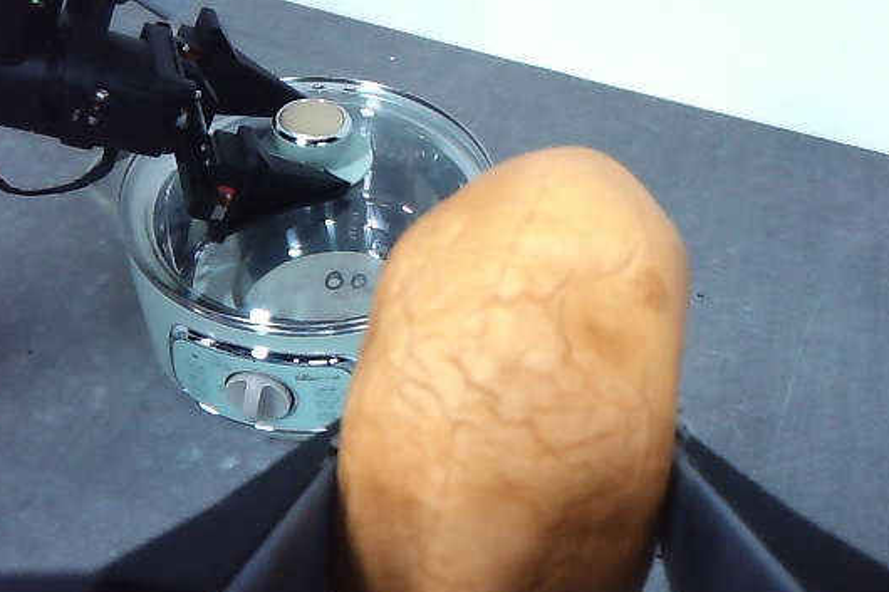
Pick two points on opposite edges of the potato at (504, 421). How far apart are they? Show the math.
Real size ≈ 4.8 cm
Opposite edges: (344, 408), (675, 436)
Apparent size = √((675 − 344)² + (436 − 408)²) = 332 px
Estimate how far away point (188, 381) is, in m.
0.456
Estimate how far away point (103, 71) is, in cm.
37.4
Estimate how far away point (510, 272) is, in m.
0.100
